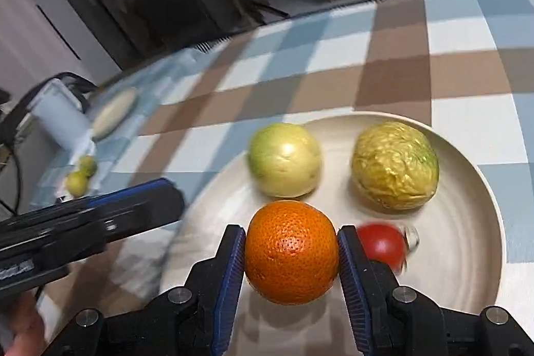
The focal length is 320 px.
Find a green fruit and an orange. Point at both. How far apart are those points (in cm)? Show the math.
Green fruit: pixel (285, 154), depth ≈ 18.8 cm
Orange: pixel (290, 252), depth ≈ 10.7 cm
Gap in the image plane ≈ 3.5 cm
Depth gap = 18.8 - 10.7 = 8.1 cm
Distance = √(gap in the image plane² + depth gap²) = √(3.5² + 8.1²) = 8.8 cm
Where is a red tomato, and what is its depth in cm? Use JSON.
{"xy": [382, 240], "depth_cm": 13.4}
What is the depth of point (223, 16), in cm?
192.7
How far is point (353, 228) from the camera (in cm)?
11.5
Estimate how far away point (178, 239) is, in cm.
20.5
